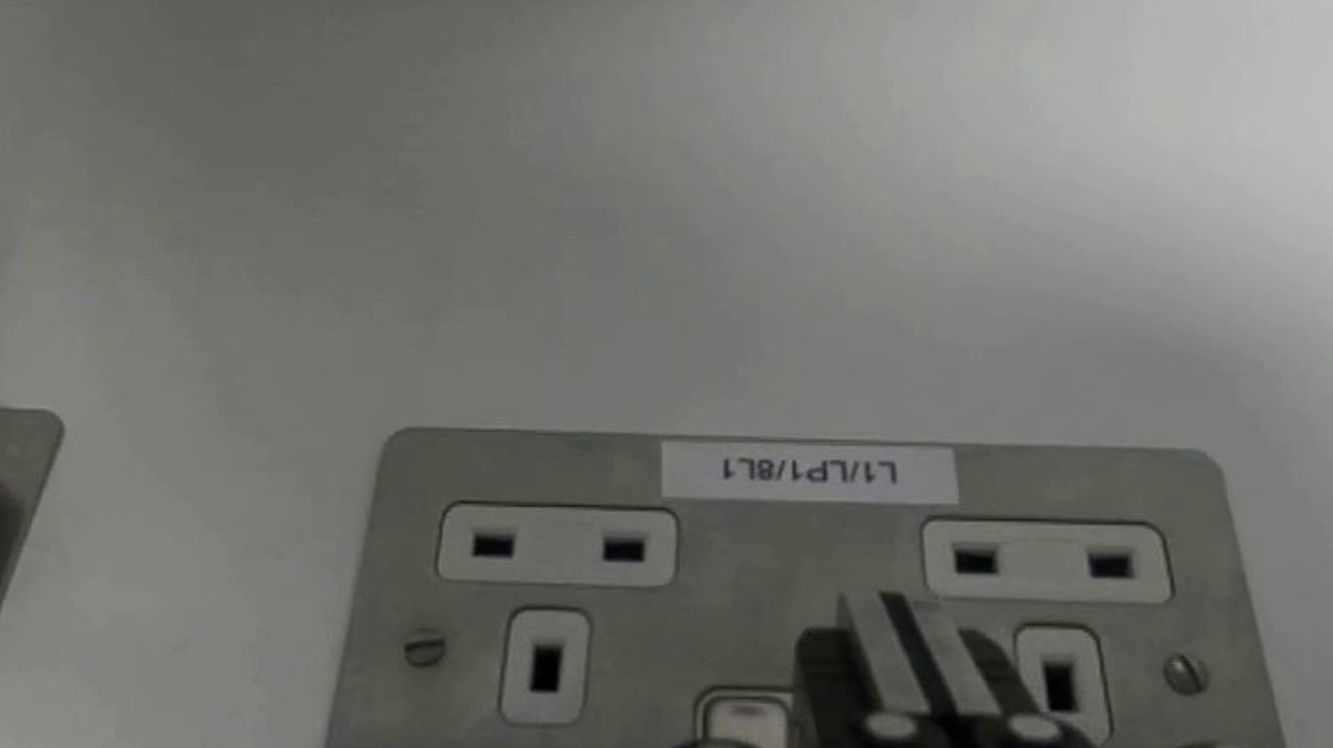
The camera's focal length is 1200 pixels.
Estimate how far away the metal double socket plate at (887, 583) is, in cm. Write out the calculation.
Physical size ≈ 15.1 cm
Opposite edges: (336, 687), (1230, 520)
Size in pixels = √((1230 − 336)² + (687 − 520)²) = 909 px
Distance from the camera = focal length × physical size ÷ size in pixels = 1200 × 15.1 ÷ 909 = 19.9 cm
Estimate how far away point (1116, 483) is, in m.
0.21
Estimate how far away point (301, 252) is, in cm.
23.8
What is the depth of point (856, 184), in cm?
24.4
